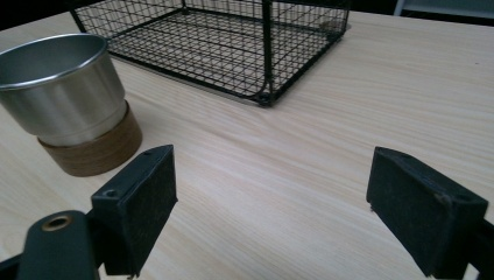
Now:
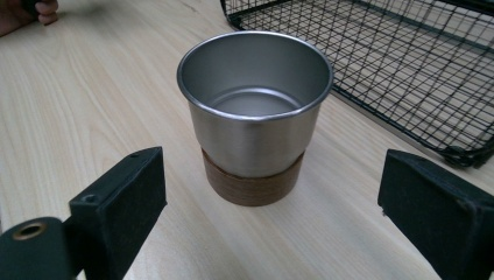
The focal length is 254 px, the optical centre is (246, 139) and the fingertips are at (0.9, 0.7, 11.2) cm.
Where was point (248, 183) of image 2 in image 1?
[76, 150]
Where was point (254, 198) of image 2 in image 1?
[93, 165]
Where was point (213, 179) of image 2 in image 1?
[55, 160]
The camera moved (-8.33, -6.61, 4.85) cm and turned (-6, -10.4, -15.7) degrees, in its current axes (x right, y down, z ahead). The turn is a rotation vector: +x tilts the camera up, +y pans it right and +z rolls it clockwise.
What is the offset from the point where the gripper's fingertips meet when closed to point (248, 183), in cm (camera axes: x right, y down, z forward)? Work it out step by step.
Match in image 1: (76, 150)
Lens distortion: small
Without the rotation = (76, 150) rotated by (6, 10.4, 15.7) degrees = (141, 87)
Parallax in x = 141 - 248 = -107 px
Pixels from centre = 141 - 246 = -105 px
Depth = (focal length * move right - pixels from centre * move ahead) / parallax = (254 * (-8.33) - (-105) * 4.85) / (-107) = (-2115.82 - (-509.25)) / (-107) = -1606.57 / (-107) = 15.0 cm
Right of the camera = (x - centre x) * depth / focal length = (248 - 246) * 15.0 / 254 = 0.1 cm
Down from the camera = (y - centre y) * depth / focal length = (183 - 139) * 15.0 / 254 = 2.6 cm
From the fingertips = (right, down, depth) - fingertips = (0.1, 2.6, 15.0) - (0.9, 0.7, 11.2) = (-0.8, 1.9, 3.8) cm
If I closed now, would that point be between the fingertips? no
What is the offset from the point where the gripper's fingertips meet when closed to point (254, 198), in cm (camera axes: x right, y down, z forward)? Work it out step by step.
Match in image 1: (93, 165)
Lens distortion: small
Without the rotation = (93, 165) rotated by (6, 10.4, 15.7) degrees = (152, 105)
Parallax in x = 152 - 254 = -102 px
Pixels from centre = 152 - 246 = -94 px
Depth = (focal length * move right - pixels from centre * move ahead) / parallax = (254 * (-8.33) - (-94) * 4.85) / (-102) = (-2115.82 - (-455.9)) / (-102) = -1659.92 / (-102) = 16.3 cm
Right of the camera = (x - centre x) * depth / focal length = (254 - 246) * 16.3 / 254 = 0.5 cm
Down from the camera = (y - centre y) * depth / focal length = (198 - 139) * 16.3 / 254 = 3.8 cm
From the fingertips = (right, down, depth) - fingertips = (0.5, 3.8, 16.3) - (0.9, 0.7, 11.2) = (-0.4, 3.1, 5.1) cm
If I closed now, would that point be between the fingertips? no
